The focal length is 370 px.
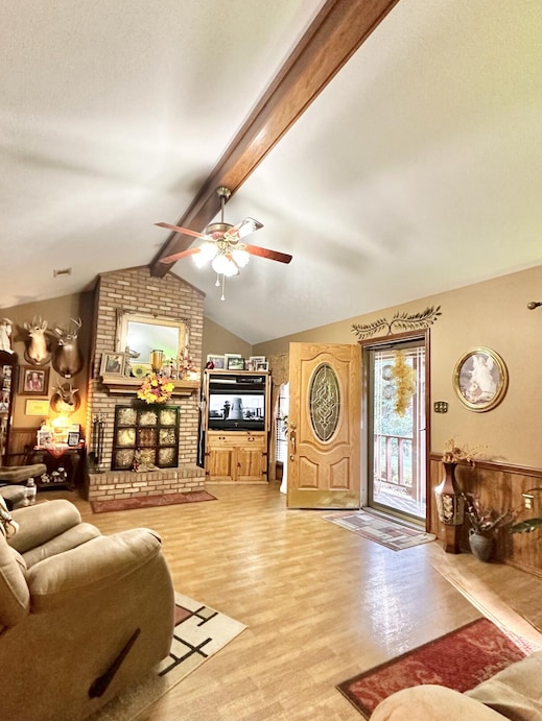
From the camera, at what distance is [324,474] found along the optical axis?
466 cm

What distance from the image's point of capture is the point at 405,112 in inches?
88.7

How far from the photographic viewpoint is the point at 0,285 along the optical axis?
14.5ft

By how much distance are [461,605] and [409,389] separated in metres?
2.99

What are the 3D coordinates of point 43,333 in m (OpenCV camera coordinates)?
(-3.40, -0.39, 5.45)

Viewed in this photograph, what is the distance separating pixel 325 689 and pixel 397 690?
1.11ft

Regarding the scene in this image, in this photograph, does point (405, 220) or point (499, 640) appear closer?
point (499, 640)

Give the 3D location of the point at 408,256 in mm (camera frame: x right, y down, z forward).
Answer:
(1336, -1004, 3637)

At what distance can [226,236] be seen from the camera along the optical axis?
300 cm

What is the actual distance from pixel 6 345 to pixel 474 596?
238 inches

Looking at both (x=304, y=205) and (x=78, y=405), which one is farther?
(x=78, y=405)

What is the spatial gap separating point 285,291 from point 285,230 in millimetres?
1408

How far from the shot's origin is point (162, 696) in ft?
5.15

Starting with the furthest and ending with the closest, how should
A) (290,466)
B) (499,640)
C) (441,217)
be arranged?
1. (290,466)
2. (441,217)
3. (499,640)

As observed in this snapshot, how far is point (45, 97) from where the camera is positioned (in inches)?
76.7

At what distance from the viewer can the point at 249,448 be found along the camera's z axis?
6226 mm

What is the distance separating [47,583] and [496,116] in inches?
124

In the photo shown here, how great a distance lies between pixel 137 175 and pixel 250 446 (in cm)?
446

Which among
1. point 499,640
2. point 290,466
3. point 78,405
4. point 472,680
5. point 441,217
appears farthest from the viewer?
point 78,405

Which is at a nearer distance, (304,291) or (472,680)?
(472,680)

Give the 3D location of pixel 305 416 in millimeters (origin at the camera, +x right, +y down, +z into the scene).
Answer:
(446, 750, 4774)

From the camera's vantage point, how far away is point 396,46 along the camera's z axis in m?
1.90

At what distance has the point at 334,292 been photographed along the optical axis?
15.7ft
